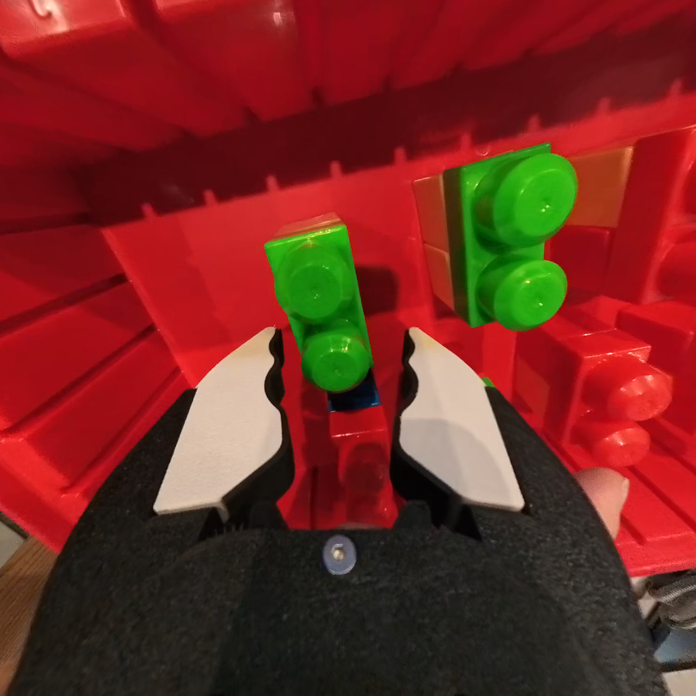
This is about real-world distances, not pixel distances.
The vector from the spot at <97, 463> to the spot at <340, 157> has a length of 18.3 cm.
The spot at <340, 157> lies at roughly 14.7 cm from the camera.
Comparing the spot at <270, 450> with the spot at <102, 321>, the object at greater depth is the spot at <102, 321>.
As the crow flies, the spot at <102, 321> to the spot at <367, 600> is 17.1 cm.
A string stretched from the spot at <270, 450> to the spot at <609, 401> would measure 15.4 cm.
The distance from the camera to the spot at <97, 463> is 13.0 cm.
